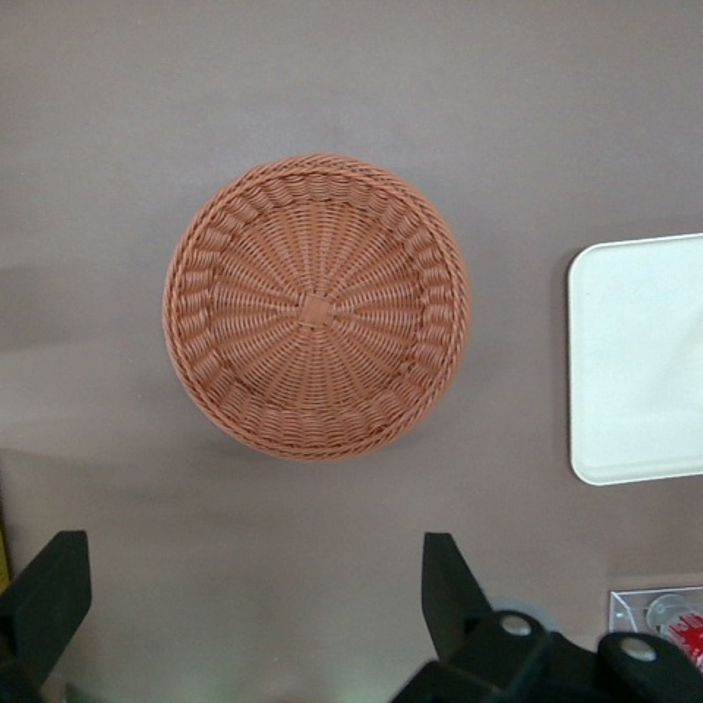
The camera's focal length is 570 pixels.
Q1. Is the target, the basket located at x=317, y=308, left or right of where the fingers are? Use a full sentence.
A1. With the gripper as reference, the basket located at x=317, y=308 sits to the right.

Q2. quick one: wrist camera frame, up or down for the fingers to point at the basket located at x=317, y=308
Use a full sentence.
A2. For the jaws to point directly at the basket located at x=317, y=308, the camera frame direction is up.

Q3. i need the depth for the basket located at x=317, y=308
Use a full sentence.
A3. Relative to the camera, the basket located at x=317, y=308 sits at a depth of 58.9 centimetres.

